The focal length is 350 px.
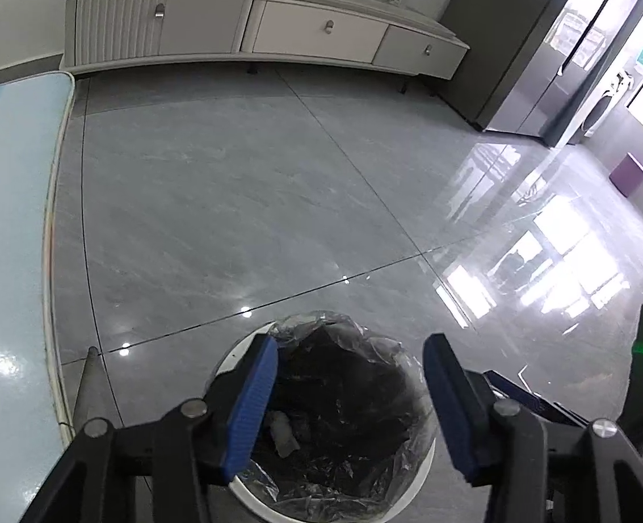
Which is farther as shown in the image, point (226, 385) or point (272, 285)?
point (272, 285)

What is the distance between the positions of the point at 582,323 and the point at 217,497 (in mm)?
1249

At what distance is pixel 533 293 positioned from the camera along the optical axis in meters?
0.990

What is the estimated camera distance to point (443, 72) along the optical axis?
5.081 feet

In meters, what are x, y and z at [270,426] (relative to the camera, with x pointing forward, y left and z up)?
(0.464, 0.077, -0.238)

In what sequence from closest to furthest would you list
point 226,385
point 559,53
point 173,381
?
point 226,385 → point 173,381 → point 559,53

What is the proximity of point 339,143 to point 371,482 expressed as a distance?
1027mm

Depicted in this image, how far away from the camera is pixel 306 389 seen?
1.526 feet

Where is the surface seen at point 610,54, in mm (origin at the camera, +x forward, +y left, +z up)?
(1395, -1898, 1378)

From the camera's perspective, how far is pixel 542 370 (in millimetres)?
807

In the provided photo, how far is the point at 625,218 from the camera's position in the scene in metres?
2.022

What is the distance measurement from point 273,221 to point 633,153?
3.795m

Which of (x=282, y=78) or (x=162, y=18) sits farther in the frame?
(x=282, y=78)

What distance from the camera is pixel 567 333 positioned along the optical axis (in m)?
0.936

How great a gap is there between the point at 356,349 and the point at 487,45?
177.6 cm

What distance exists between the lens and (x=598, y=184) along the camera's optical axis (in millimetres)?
2187

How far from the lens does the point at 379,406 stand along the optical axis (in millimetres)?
381

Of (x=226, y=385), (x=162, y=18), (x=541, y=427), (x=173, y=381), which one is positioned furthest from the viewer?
(x=162, y=18)

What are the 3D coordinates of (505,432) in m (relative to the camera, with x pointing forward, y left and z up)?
(0.064, -0.041, -0.040)

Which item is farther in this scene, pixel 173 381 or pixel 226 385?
pixel 173 381

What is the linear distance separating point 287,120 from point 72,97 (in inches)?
38.00

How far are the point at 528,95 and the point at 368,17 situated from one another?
1023mm

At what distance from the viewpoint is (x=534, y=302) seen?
966 mm
